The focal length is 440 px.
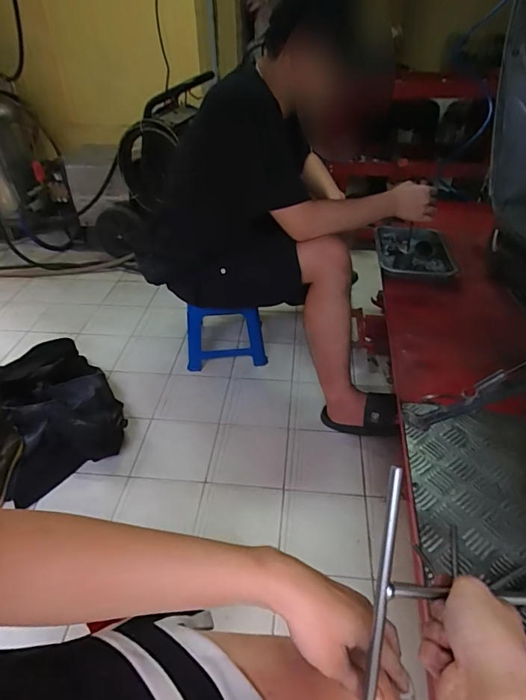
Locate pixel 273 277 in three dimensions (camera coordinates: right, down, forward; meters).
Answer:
(0.029, -0.191, 1.160)

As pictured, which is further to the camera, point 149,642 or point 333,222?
point 333,222

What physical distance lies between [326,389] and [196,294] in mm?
452

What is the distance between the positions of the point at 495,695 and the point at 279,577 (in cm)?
16.0

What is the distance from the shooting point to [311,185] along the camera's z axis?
1474 mm

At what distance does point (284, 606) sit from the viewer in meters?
0.345

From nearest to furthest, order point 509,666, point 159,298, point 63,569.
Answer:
point 509,666, point 63,569, point 159,298

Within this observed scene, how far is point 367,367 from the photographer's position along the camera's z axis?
4.837ft

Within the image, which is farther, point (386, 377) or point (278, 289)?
point (386, 377)

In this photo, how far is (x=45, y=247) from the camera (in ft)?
7.054

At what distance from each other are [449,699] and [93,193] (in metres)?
2.236

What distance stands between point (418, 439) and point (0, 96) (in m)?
2.351

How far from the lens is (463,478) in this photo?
73.2cm

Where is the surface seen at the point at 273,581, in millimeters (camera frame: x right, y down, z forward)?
(8, 184, 347)

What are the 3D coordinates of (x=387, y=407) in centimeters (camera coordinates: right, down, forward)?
(33.0, 15.3, 115.8)

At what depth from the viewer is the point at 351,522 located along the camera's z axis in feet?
3.336

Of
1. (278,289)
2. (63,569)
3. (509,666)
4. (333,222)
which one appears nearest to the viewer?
(509,666)

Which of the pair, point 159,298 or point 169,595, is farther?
point 159,298

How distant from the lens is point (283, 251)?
1098 millimetres

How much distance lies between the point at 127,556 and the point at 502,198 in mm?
894

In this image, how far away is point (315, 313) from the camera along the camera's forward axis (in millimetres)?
1069

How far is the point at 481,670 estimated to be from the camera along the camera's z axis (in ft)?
0.833

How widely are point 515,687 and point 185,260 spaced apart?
103.1 centimetres
